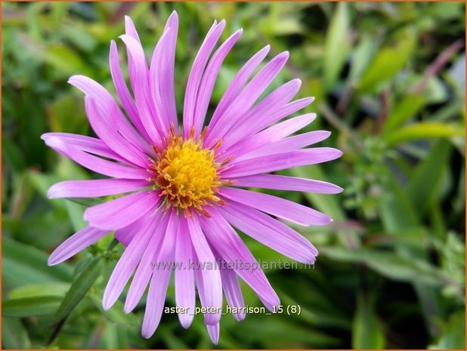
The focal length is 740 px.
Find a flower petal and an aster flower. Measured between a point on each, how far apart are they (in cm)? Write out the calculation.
Flower petal: at (159, 280), depth ≈ 8.7 cm
Aster flower: at (192, 177), depth ≈ 9.6 cm
Gap across the image ≈ 1.2 cm
Depth gap = 9.6 - 8.7 = 0.9 cm
Distance = sqrt(gap across the image^2 + depth gap^2) = sqrt(1.2^2 + 0.9^2) = 1.5 cm
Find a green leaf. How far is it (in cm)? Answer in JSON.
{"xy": [424, 132], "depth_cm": 15.5}
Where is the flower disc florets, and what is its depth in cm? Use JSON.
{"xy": [187, 173], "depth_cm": 9.6}
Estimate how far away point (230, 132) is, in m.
0.097
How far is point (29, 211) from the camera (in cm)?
14.4
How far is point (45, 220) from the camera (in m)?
0.130
